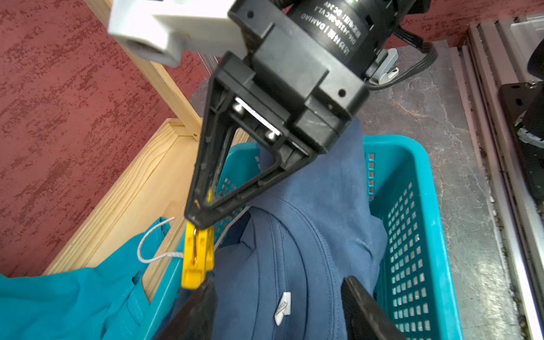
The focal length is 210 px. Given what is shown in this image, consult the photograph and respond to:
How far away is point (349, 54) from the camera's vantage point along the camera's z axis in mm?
103

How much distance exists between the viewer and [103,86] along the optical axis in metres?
0.496

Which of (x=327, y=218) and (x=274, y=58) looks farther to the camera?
(x=327, y=218)

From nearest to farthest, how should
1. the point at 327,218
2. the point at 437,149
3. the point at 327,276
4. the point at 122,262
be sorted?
the point at 327,276 < the point at 327,218 < the point at 437,149 < the point at 122,262

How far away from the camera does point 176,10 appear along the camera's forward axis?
114mm

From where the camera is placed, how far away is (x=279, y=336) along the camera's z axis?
15.3 cm

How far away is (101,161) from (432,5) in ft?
2.674

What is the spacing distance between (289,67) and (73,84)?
1.854ft

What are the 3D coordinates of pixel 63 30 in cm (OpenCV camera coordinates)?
(-40.9, -25.7, 43.0)

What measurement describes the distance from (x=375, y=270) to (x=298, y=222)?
0.071 metres

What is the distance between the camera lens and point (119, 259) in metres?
0.397

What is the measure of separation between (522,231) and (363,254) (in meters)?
0.240

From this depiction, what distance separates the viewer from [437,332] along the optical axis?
0.142m

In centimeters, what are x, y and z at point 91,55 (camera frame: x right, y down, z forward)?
(-38.9, -23.3, 47.2)

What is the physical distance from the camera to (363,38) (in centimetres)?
10.3

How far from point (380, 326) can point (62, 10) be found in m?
0.663

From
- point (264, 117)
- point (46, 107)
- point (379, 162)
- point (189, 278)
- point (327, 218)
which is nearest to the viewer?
point (264, 117)

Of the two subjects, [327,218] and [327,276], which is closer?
[327,276]

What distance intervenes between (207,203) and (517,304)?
1.051ft

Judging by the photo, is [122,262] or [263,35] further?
[122,262]

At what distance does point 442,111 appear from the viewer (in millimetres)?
362

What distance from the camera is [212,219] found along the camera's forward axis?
12.6 cm

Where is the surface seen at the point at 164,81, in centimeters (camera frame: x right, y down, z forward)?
(-20.6, -15.8, 41.5)
